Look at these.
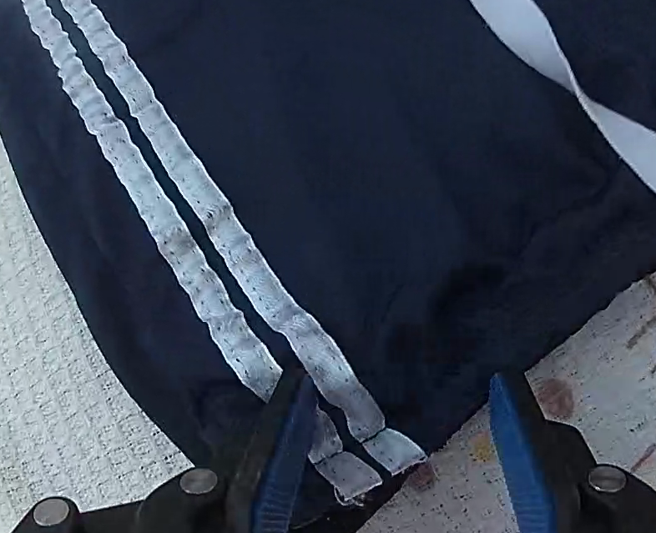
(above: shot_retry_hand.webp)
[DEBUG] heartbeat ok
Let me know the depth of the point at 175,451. 136 millimetres.
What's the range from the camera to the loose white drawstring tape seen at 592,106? 123 millimetres.
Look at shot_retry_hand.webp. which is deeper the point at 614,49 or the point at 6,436 The point at 6,436.
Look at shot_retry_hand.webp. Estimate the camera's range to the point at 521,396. 97 millimetres.
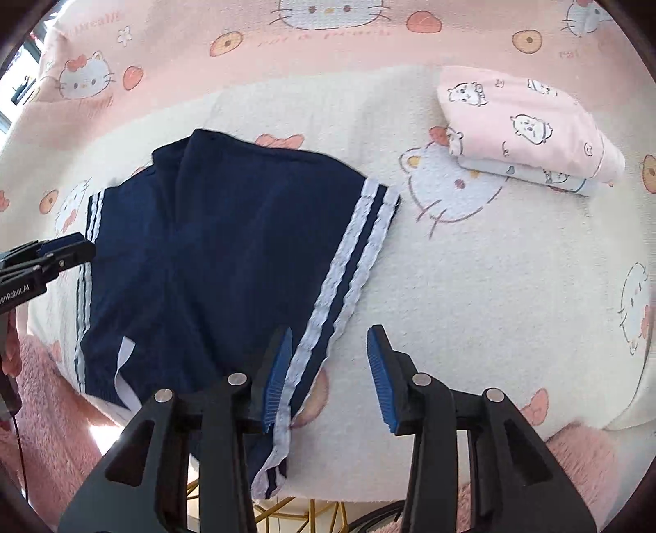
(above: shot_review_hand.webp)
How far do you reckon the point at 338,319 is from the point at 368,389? 51 millimetres.
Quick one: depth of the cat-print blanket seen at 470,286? 150 millimetres.
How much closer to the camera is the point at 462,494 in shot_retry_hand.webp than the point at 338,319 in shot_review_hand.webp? 35 millimetres.
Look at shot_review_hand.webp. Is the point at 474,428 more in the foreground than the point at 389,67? Yes.
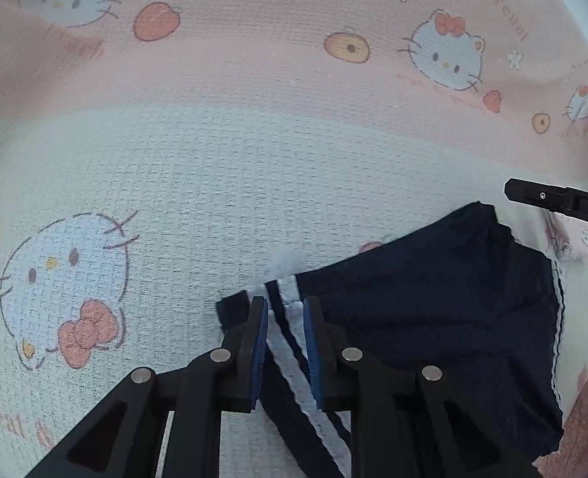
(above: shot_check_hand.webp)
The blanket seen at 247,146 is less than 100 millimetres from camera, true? No.
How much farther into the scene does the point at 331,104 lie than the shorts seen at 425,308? 84 millimetres.
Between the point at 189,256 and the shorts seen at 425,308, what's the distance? 168 millimetres.
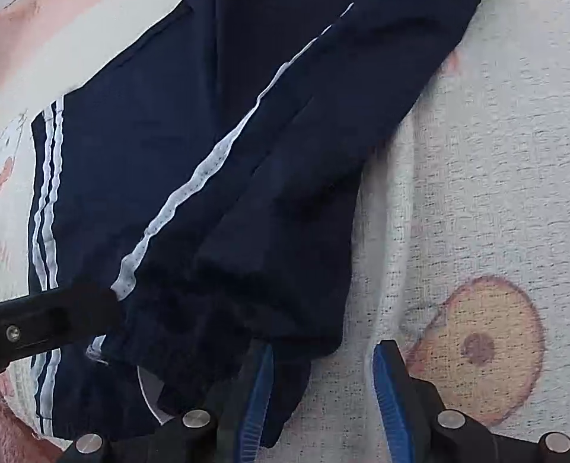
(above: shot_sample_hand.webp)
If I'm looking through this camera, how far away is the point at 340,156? 140 millimetres.
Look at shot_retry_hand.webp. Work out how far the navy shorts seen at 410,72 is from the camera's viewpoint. 135 millimetres.
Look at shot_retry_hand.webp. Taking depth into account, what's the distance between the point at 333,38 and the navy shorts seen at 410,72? 26 millimetres.
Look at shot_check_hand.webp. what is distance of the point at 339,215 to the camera 195 millimetres.
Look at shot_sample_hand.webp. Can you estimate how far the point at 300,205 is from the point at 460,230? 62 millimetres.
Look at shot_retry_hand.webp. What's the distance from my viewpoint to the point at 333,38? 141 millimetres.
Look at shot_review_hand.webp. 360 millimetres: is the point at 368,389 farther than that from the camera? No.
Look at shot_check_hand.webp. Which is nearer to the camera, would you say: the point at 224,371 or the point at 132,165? The point at 224,371.
